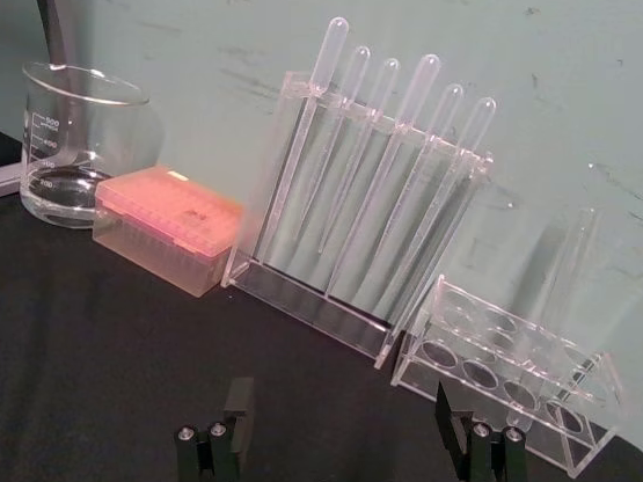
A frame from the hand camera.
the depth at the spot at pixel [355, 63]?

37.1 cm

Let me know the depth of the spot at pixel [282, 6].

37.4 cm

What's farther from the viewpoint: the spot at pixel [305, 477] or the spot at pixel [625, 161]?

the spot at pixel [625, 161]

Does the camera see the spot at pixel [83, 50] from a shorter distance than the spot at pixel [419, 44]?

no

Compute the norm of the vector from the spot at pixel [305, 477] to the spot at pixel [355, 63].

30.5 cm

